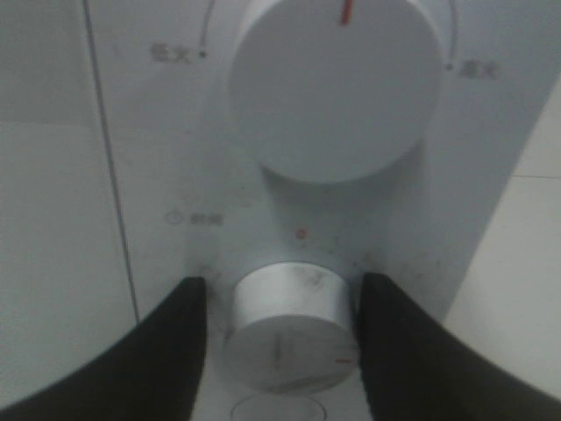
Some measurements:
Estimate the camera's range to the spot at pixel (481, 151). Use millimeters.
102mm.
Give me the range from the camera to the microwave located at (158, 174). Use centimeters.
10.5cm.
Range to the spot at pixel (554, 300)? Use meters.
That's 0.294m.
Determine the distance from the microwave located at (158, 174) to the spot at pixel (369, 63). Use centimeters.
My estimate is 5.7cm.
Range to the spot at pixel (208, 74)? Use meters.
Roughly 0.091m.
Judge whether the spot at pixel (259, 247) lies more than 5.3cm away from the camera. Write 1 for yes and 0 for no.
1
